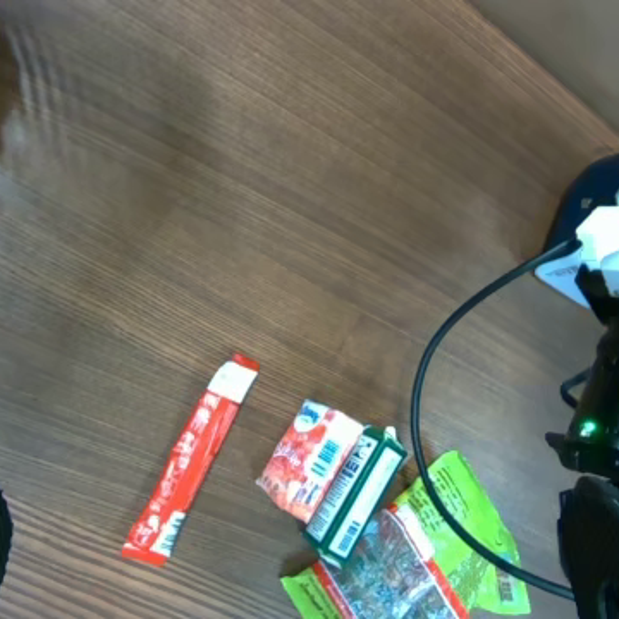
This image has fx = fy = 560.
Length of the snack packet at (315, 446)? Answer: I'd say 0.072 m.
How far off is the snack packet at (315, 446) from whoever took this picture? Answer: I'd say 0.368 m.
What's the camera depth reading for the long red packet at (152, 540)? Answer: Around 0.373 m.
